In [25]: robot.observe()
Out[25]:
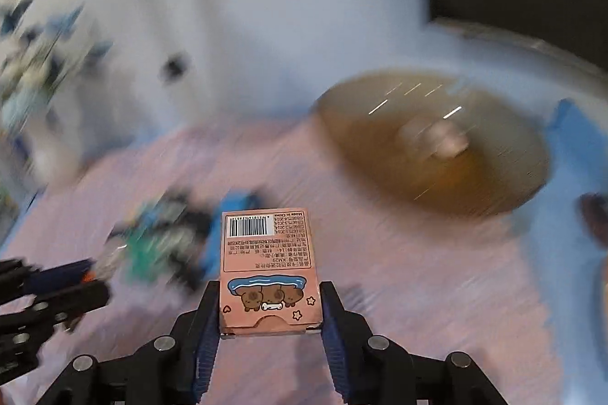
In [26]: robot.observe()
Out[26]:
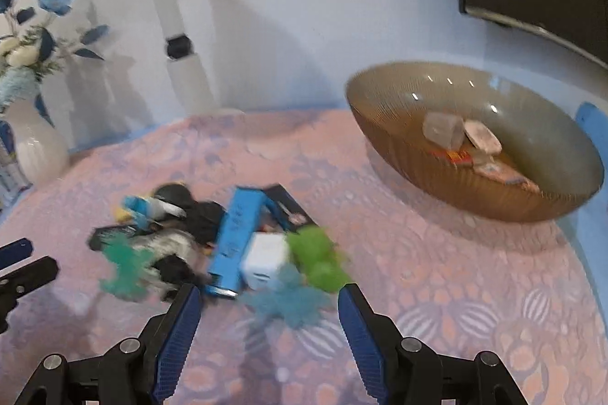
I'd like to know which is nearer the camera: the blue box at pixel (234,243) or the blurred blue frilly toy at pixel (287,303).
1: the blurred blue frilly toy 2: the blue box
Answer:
1
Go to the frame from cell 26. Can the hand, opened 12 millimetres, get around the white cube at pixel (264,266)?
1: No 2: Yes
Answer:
1
